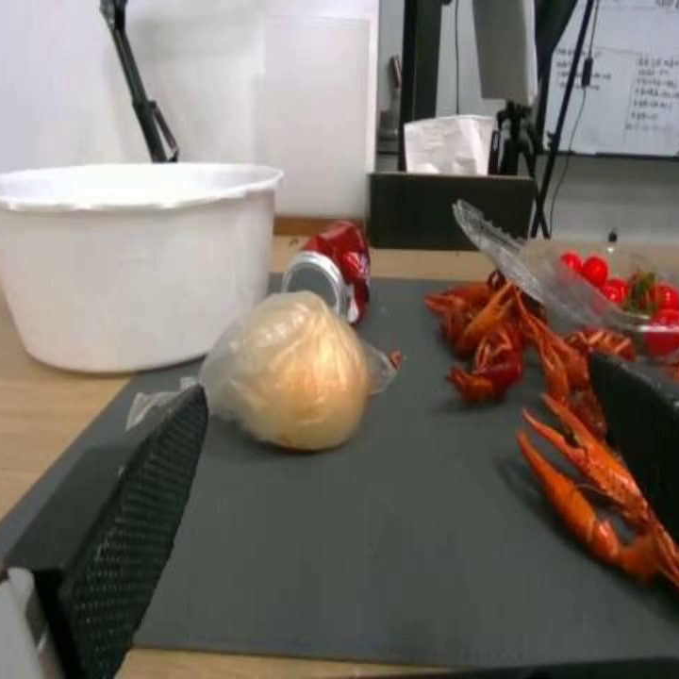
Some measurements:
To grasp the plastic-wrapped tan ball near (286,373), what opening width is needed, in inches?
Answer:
roughly 3.1in
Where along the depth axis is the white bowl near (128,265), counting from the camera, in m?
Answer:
About 0.277m from the camera.
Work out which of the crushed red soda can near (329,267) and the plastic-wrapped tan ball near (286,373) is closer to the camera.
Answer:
Going with the plastic-wrapped tan ball.
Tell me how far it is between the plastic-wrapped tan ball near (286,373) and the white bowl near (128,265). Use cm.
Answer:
approx 12.7cm
